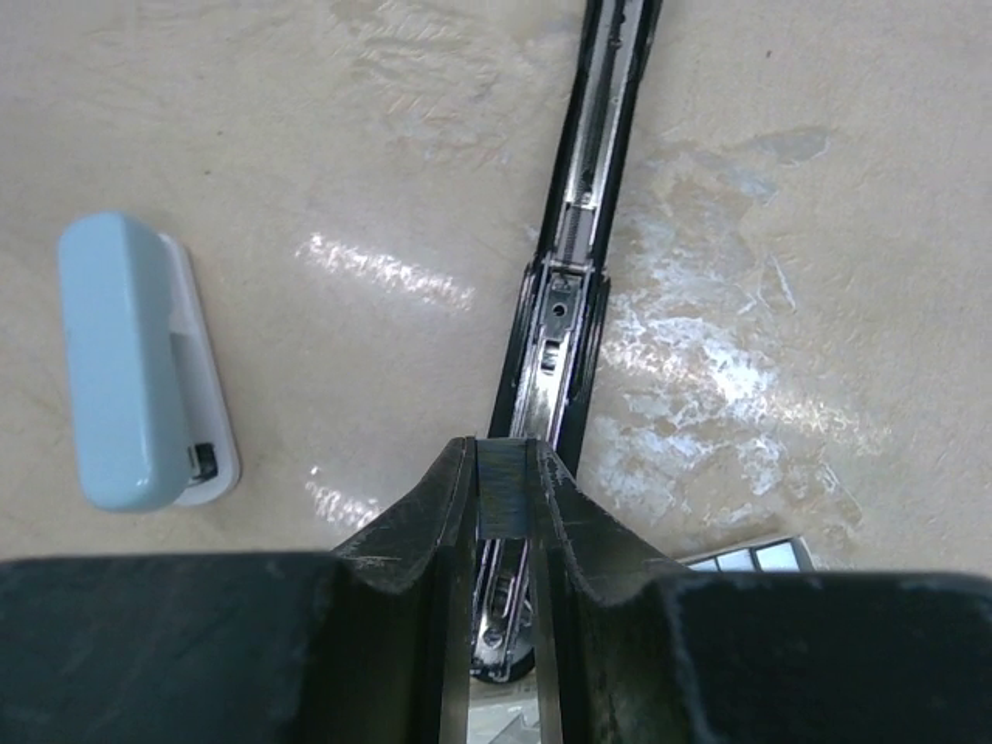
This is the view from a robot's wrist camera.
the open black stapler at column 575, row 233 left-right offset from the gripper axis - 2.4 cm right
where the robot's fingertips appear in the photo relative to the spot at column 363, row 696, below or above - above
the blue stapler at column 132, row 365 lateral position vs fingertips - 11.9 cm left
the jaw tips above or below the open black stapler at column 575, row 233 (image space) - below
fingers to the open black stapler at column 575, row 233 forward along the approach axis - 9.1 cm
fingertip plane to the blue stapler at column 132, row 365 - 4.5 cm
